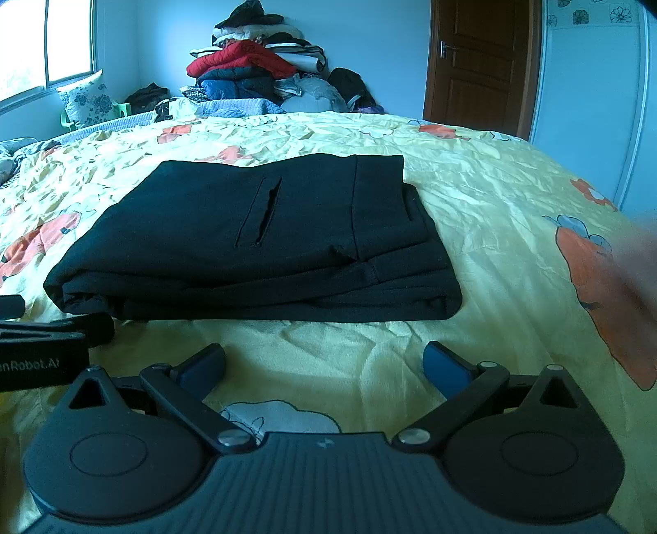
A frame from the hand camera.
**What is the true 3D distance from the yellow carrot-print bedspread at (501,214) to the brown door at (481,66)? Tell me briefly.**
About 92.7 inches apart.

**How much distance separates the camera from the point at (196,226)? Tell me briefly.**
About 7.7 inches.

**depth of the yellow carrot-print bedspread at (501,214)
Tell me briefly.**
About 10.2 inches from the camera.

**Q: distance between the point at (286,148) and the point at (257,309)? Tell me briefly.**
The distance is about 12.8 inches.

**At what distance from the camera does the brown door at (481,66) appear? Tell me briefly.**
Roughly 67.6 inches from the viewpoint.

